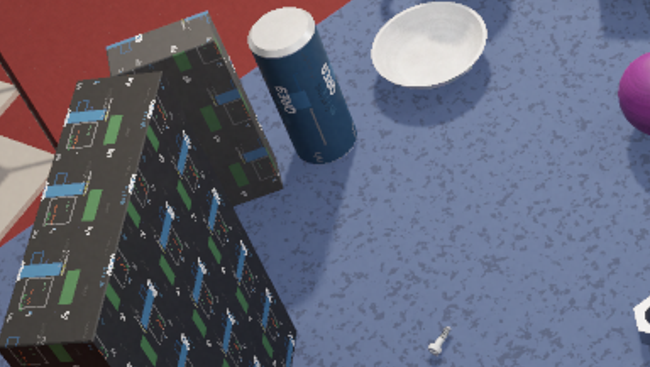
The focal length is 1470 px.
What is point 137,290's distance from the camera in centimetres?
82.9

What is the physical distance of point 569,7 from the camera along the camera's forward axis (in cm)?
123.7

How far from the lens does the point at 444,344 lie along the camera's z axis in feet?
3.458

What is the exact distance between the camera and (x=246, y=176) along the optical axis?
1.174 m

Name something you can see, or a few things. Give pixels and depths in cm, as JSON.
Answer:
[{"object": "bowl", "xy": [429, 44], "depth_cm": 124.9}]
